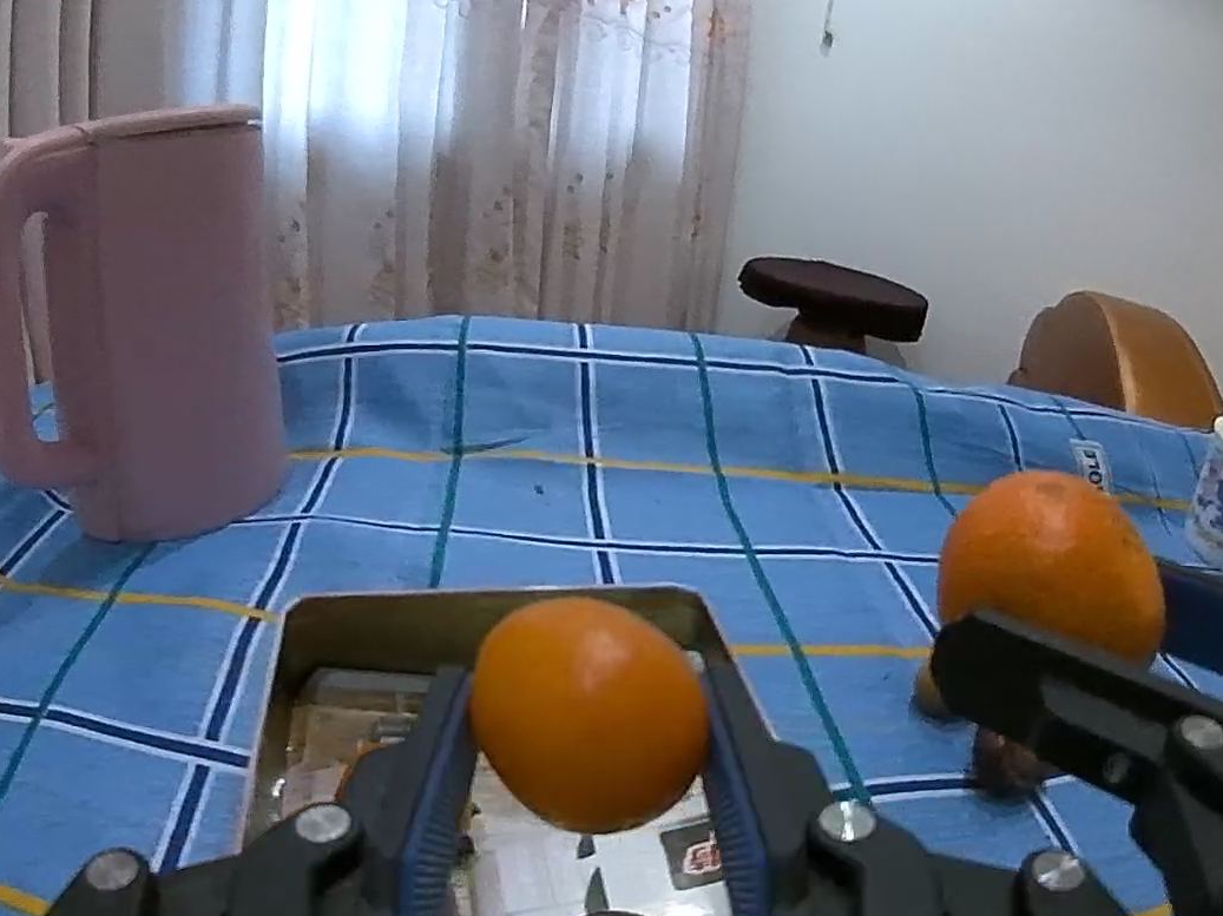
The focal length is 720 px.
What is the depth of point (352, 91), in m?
1.04
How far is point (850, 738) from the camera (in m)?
0.26
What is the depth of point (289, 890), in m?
0.07
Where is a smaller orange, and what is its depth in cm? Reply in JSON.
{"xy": [590, 713], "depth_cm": 9.7}
